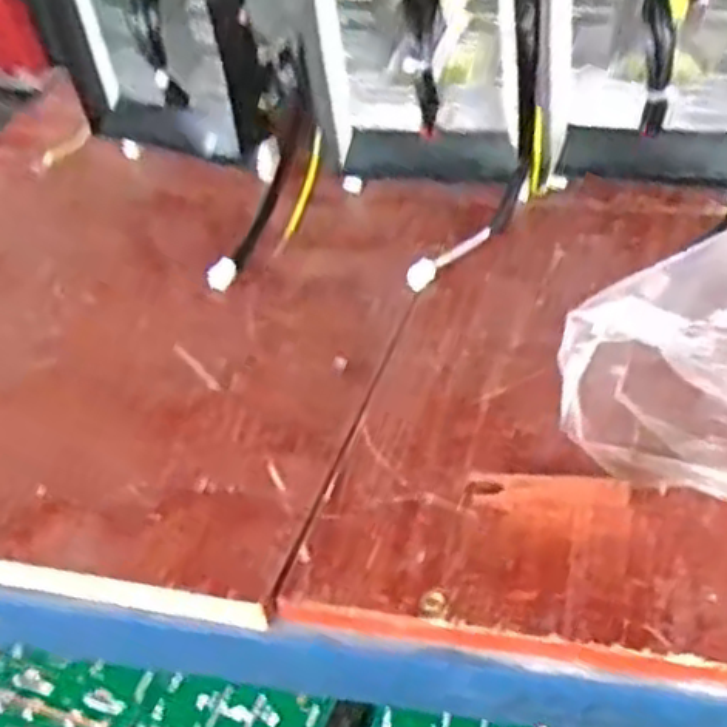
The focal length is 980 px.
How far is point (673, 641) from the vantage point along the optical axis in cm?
35.9

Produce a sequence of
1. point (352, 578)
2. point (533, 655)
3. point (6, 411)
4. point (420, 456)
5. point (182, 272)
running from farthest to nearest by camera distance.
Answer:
1. point (182, 272)
2. point (6, 411)
3. point (420, 456)
4. point (352, 578)
5. point (533, 655)

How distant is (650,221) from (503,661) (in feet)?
1.021

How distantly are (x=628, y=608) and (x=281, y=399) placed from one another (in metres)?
0.219

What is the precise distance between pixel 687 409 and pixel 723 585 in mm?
105

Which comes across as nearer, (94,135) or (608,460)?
(608,460)

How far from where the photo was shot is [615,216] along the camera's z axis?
596 millimetres

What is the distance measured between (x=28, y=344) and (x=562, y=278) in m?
0.299

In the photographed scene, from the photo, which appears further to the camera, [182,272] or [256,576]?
[182,272]

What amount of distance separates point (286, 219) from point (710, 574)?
36.3 centimetres

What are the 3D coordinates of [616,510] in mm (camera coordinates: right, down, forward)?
(111, 65, 418)

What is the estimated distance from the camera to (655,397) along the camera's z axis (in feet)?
1.513

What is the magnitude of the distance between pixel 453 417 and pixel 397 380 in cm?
4.6

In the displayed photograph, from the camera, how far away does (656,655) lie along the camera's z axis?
1.170ft

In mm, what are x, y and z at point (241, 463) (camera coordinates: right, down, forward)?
(-57, 49, 480)

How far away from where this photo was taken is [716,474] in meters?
0.406

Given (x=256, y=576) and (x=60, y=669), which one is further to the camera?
(x=60, y=669)

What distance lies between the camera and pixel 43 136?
73.3 centimetres

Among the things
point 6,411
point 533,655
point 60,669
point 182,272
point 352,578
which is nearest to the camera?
point 533,655

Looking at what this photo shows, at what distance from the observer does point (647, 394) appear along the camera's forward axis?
18.20 inches

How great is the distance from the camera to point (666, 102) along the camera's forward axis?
0.566 meters

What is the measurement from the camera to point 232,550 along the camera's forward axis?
17.14 inches

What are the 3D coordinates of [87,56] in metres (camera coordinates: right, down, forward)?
(-0.178, -0.200, 0.708)
